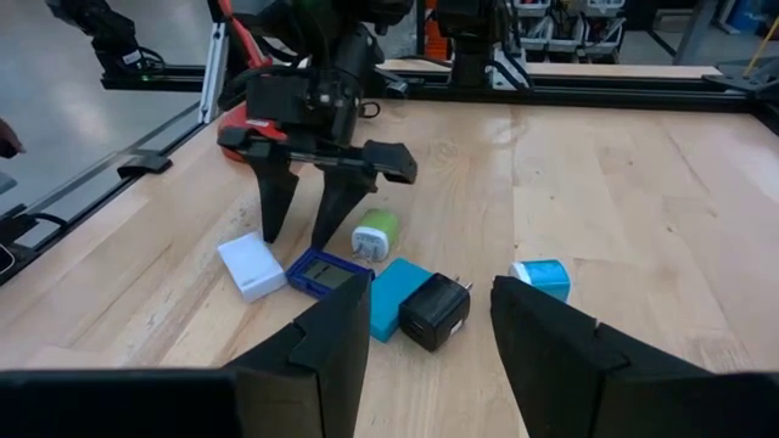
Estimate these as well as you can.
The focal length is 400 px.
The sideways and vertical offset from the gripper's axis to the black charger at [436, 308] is 1.8 centimetres right and 8.4 centimetres down.
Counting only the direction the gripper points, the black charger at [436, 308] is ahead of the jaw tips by 12.1 centimetres.
